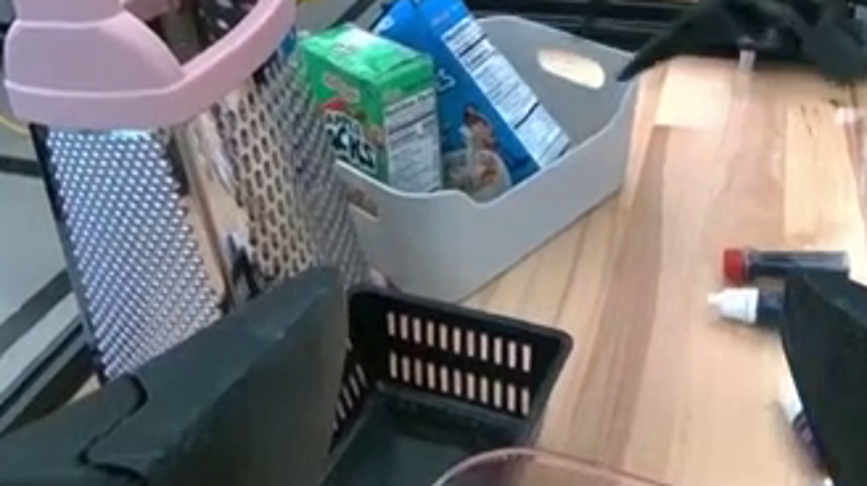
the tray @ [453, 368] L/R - Left.
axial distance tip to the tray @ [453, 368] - 25.1 centimeters.
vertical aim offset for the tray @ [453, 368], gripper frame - Down: 17.4 centimeters.
